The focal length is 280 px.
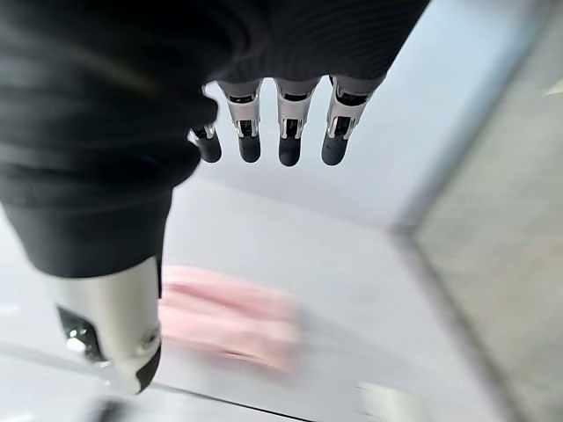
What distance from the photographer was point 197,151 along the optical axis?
7.8cm

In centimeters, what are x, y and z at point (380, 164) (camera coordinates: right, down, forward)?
(46.0, -24.4, 114.5)

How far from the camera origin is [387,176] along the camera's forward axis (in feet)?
3.852

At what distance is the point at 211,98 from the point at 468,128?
4.066ft

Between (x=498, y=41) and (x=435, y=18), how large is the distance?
0.203 meters

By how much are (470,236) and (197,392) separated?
105.0 cm

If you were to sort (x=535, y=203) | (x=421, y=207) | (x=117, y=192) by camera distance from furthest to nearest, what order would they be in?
(x=421, y=207) > (x=535, y=203) > (x=117, y=192)

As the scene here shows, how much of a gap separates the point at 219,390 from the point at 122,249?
25.30 inches

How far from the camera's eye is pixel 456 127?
102.2 centimetres

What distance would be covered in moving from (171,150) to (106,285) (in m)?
0.060

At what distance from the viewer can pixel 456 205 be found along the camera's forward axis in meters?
1.141

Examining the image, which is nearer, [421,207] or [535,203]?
[535,203]

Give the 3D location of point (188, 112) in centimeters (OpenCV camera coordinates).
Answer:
(-1.8, -2.5, 6.3)

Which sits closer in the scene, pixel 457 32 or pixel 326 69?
pixel 326 69

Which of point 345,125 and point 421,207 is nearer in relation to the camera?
point 345,125

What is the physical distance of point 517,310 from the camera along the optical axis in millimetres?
798

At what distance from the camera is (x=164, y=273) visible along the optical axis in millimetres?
846

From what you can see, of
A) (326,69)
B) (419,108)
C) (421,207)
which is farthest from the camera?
(421,207)

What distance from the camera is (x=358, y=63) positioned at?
0.073 m

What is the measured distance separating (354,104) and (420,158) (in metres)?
1.160

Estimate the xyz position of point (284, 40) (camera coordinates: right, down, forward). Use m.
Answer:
(0.004, -0.044, 0.067)

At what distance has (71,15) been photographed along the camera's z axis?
0.043m

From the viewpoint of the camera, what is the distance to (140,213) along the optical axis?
2.69 inches
